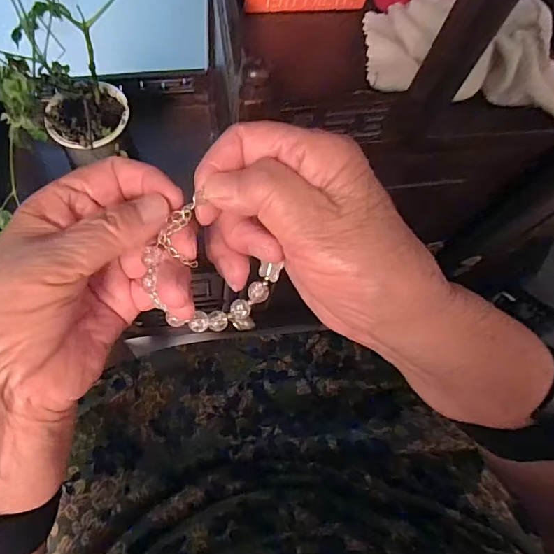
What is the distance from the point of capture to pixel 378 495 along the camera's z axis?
1.226 feet

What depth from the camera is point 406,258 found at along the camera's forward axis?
0.586 ft

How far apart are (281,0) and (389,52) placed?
122 millimetres

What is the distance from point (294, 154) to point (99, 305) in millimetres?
111

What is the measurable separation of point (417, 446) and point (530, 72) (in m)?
0.341

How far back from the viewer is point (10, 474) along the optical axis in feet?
0.530

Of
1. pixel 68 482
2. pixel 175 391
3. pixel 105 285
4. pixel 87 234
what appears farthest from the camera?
pixel 175 391

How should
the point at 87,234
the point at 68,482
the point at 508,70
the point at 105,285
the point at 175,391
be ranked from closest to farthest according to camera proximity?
the point at 87,234 < the point at 105,285 < the point at 68,482 < the point at 508,70 < the point at 175,391

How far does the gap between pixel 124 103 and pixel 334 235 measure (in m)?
0.486

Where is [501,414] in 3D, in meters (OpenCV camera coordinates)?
(0.093, 0.060, 0.210)

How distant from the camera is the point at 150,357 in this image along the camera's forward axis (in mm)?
474

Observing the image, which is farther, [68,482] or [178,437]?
[178,437]

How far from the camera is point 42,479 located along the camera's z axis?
17.1 centimetres

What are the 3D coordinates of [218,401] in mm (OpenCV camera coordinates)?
(-70, 140, 481)

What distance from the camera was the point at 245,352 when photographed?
517mm

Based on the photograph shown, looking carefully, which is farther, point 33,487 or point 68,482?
point 68,482

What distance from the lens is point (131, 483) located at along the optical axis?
0.390 metres

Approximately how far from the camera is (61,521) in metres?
0.357

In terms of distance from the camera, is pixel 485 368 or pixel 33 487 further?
pixel 485 368

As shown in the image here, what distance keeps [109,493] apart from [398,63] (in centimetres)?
48.4

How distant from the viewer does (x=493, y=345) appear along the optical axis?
20.1 centimetres

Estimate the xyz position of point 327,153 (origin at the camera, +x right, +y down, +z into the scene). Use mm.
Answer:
(17, -48, 182)

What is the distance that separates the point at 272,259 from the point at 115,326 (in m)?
0.081
